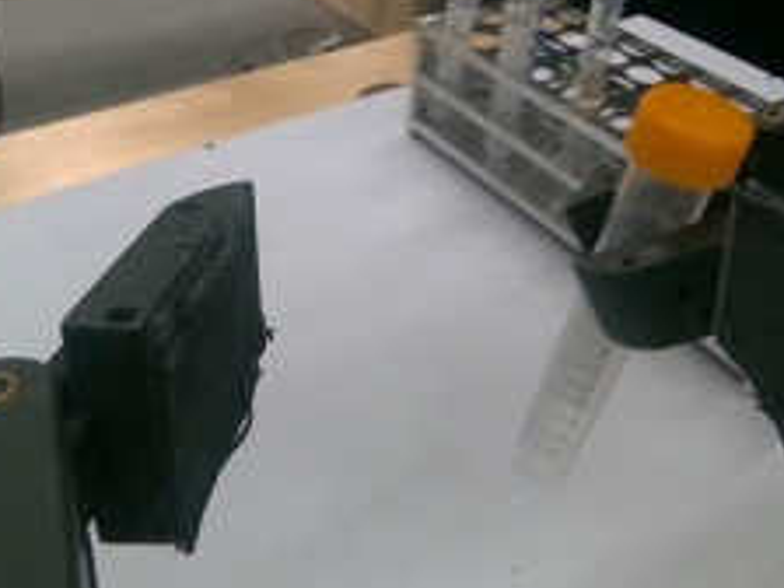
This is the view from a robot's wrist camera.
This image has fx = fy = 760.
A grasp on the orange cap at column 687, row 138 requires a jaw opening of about 2.0 centimetres.
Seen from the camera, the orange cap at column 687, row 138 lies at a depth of 13.2 centimetres.
